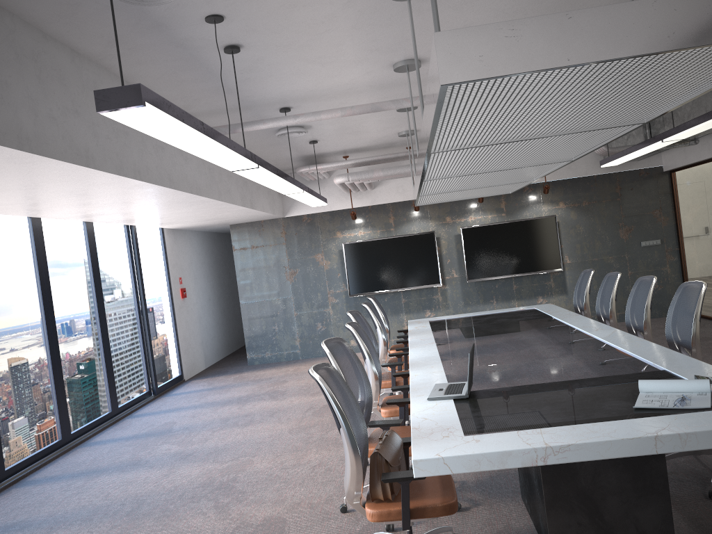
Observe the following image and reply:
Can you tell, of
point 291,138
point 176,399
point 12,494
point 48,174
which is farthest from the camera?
point 176,399

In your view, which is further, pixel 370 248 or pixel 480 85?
pixel 370 248

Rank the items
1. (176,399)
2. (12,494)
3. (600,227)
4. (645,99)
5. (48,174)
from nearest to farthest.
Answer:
(645,99) < (48,174) < (12,494) < (176,399) < (600,227)

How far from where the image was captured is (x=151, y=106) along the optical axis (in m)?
2.64

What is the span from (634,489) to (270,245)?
8.48m

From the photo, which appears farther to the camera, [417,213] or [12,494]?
[417,213]

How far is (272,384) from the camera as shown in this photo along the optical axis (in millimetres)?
8969

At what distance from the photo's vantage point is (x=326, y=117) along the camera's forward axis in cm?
618

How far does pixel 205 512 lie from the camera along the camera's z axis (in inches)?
177

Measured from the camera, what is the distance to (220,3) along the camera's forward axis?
3.77 meters

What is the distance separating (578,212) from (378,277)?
3574mm

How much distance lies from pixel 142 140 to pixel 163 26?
1.36 metres

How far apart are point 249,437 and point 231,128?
317cm

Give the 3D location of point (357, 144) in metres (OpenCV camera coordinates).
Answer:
(0.03, -1.83, 9.25)

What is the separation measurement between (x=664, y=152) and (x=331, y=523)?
29.2 ft

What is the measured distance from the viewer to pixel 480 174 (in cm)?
578

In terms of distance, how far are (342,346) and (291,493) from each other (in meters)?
1.26

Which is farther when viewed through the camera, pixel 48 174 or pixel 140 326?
pixel 140 326

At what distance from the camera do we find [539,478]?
3.24 m

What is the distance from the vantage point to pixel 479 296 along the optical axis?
1067 cm

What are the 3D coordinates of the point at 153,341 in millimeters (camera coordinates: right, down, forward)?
(-3061, 1118, 9313)

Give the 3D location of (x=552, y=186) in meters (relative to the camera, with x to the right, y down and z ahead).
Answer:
(3.35, -1.37, 10.52)

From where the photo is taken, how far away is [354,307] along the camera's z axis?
35.6 ft
